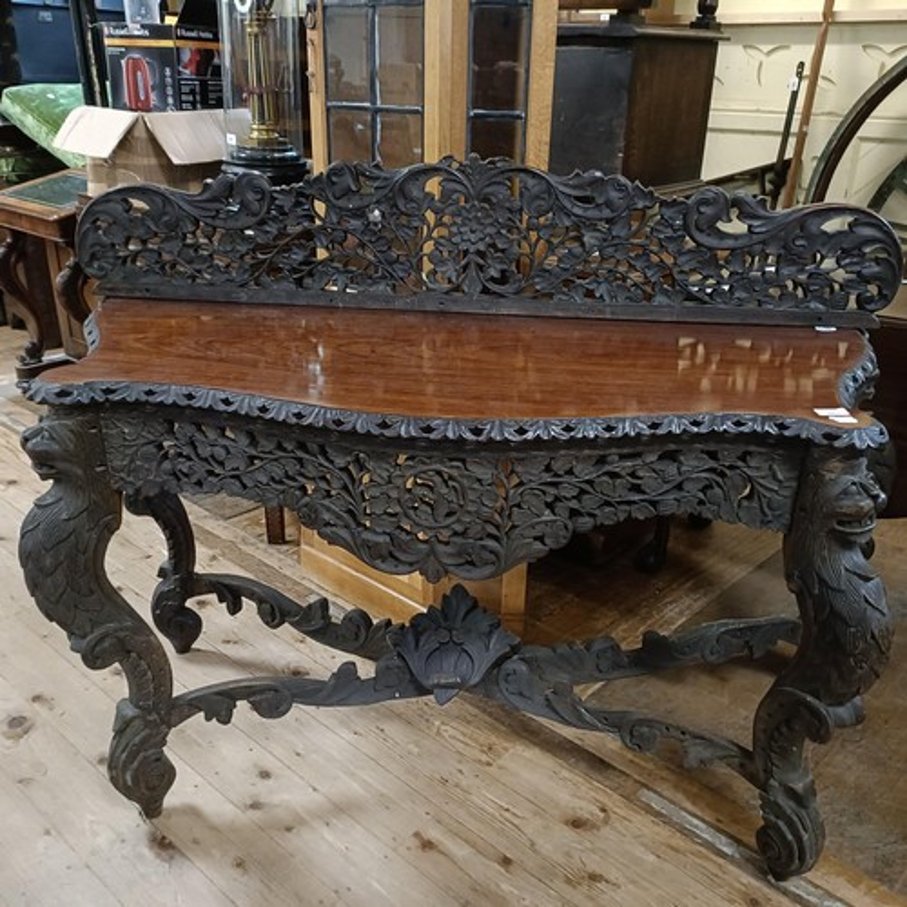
Depth to the polished table top, please. Use cm. Reply in plain English.
Depth: 203 cm.

i need the depth for the scrolled carved foot near (x=140, y=759)
Use cm. Reply in plain English.
Approximately 226 cm.

Between the spot at pixel (x=528, y=670) and the spot at pixel (x=895, y=572), how much farther out is the latter, in cm? Reply in plain English.
The spot at pixel (x=895, y=572) sits 79 cm further back.

what depth is the pierced foliate carving near (x=492, y=245) at
Use cm. Reply in plain English.
224 cm from the camera.

From where this photo was taken, how far away is the spot at pixel (x=151, y=35), in cm? Reply in plain English.
Its depth is about 334 cm.

What depth does the camera see the spot at pixel (x=95, y=410) at, in cm? Reply in plain English.
That's 198 cm.

What's the distance between the scrolled carved foot near (x=140, y=759) and the polished table top near (x=474, y=365), in cm? Reply in plain English.
Estimated: 89 cm.

